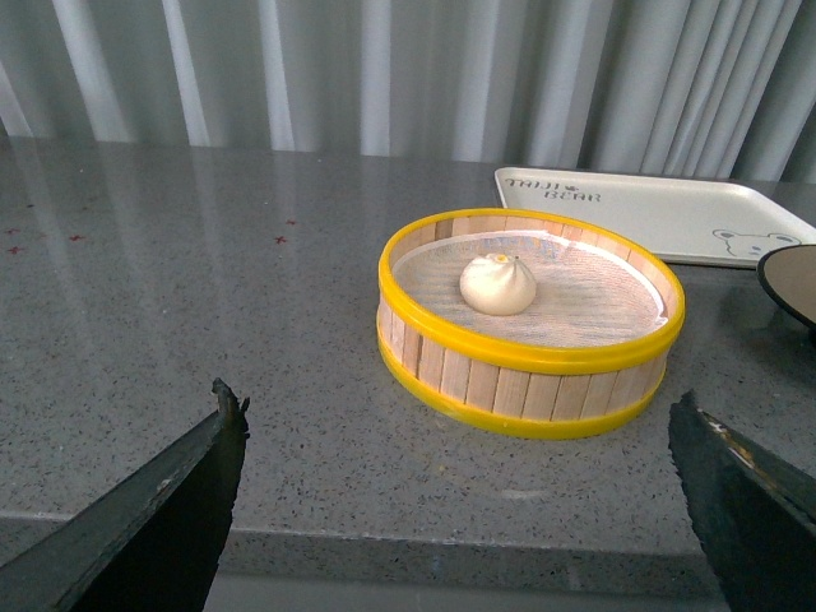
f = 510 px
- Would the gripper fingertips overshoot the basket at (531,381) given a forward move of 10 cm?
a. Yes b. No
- b
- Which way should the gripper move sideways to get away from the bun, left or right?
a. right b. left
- b
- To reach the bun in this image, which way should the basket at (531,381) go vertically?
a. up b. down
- a
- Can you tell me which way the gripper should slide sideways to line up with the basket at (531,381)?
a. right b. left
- a
